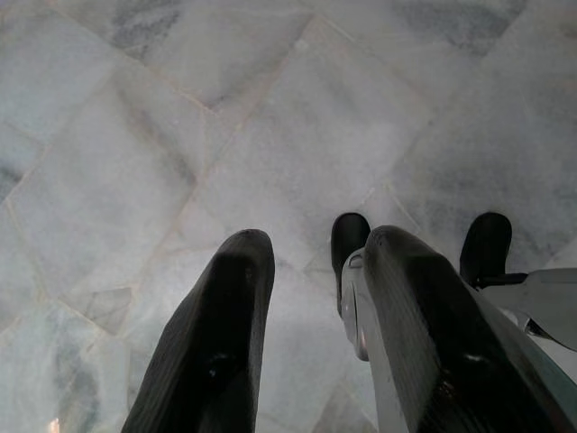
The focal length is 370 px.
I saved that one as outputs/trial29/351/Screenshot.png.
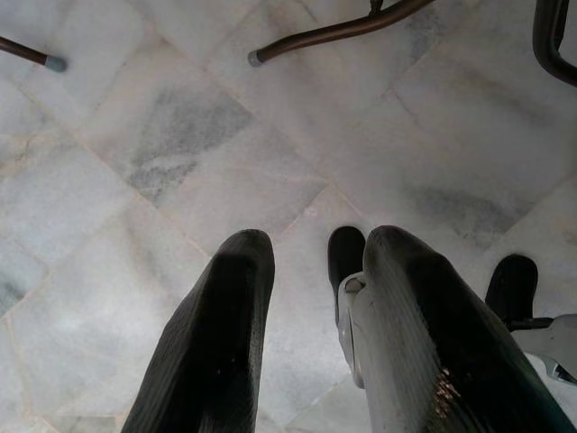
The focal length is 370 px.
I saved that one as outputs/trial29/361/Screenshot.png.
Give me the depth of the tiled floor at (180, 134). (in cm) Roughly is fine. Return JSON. {"estimate_cm": 70}
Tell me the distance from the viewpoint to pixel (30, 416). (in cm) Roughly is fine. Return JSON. {"estimate_cm": 73}
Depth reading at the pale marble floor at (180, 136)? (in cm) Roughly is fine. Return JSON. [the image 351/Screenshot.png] {"estimate_cm": 68}
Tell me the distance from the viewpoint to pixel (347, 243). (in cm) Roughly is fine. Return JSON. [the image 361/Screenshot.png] {"estimate_cm": 65}
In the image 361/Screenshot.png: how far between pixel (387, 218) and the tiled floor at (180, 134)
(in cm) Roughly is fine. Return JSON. {"estimate_cm": 42}
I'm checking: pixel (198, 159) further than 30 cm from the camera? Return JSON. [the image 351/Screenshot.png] {"estimate": true}
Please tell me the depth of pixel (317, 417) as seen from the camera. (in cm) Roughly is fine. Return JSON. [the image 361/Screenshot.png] {"estimate_cm": 68}
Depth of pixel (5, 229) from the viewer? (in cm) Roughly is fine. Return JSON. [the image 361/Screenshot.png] {"estimate_cm": 73}
